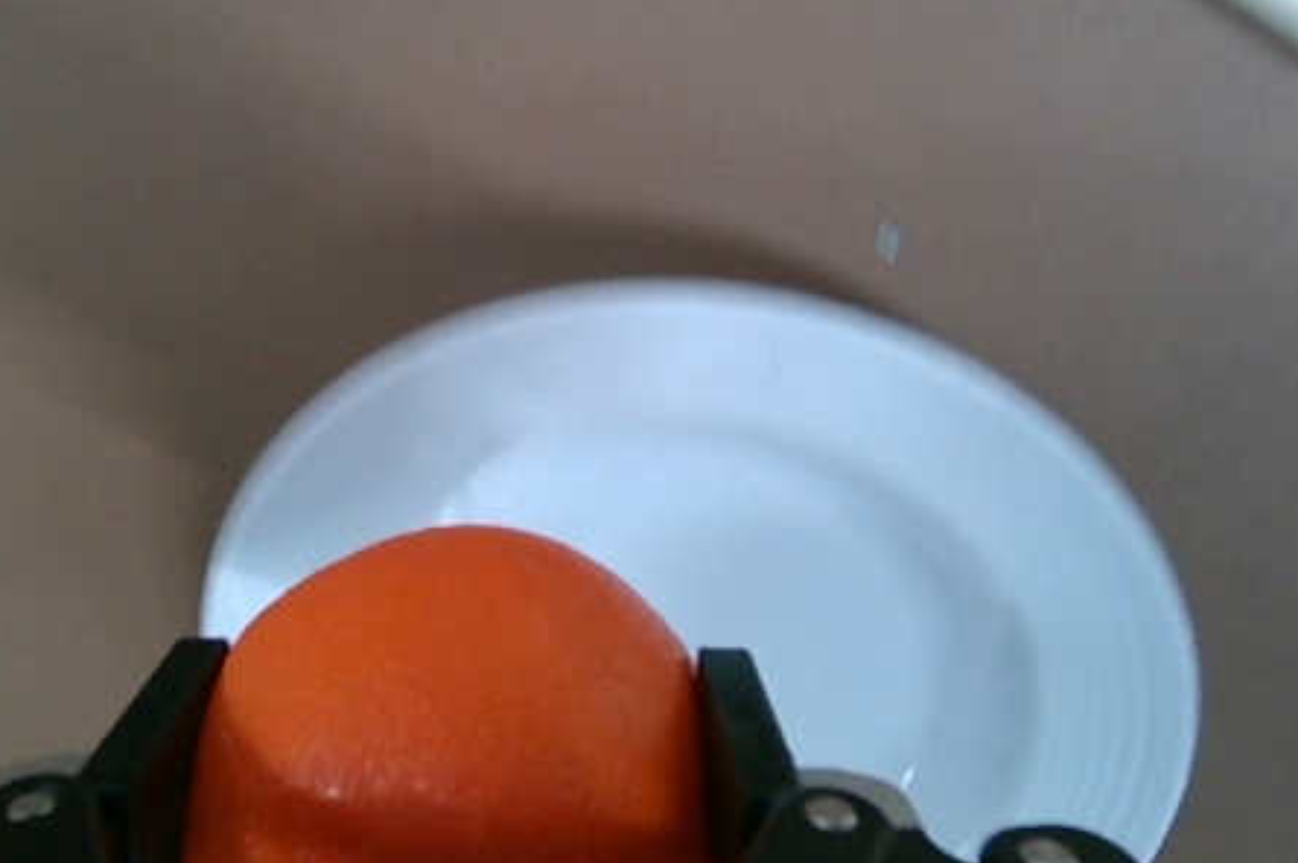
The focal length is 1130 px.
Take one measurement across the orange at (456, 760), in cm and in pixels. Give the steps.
True size: about 6.1 cm
Edges: (196, 760), (698, 760)
Size in pixels = 698 - 196 = 502 px
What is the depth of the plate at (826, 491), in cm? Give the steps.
True size: about 20.1 cm
Edges: (310, 405), (1194, 668)
Size in pixels = sqrt((1194 - 310)^2 + (668 - 405)^2) = 922 px
Depth = focal length * true size / size in pixels = 1130 * 20.1 / 922 = 24.6 cm
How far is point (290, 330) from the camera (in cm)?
26.3
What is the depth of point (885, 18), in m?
0.218
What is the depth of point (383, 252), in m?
0.252
